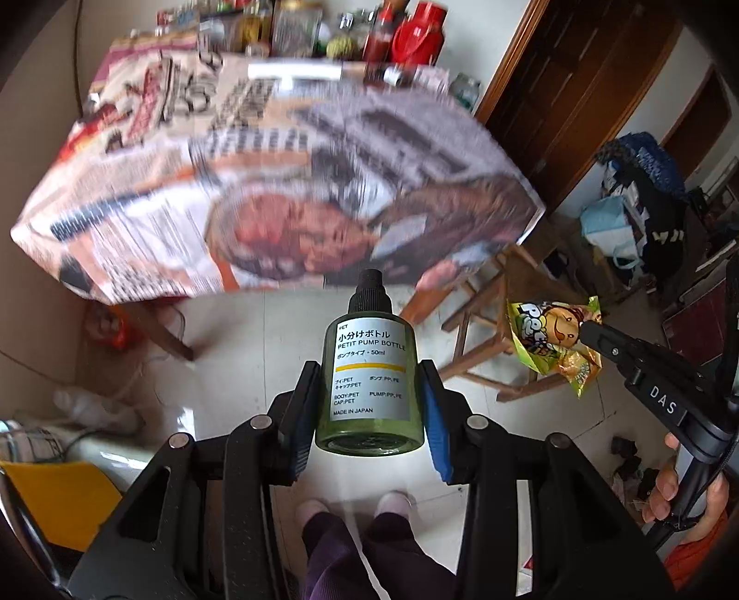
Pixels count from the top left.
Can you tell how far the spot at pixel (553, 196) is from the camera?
1.423 m.

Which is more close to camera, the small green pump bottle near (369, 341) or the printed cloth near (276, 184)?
The small green pump bottle.

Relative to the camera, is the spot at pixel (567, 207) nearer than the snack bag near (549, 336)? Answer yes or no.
No.

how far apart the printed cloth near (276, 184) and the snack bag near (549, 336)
0.260 m.

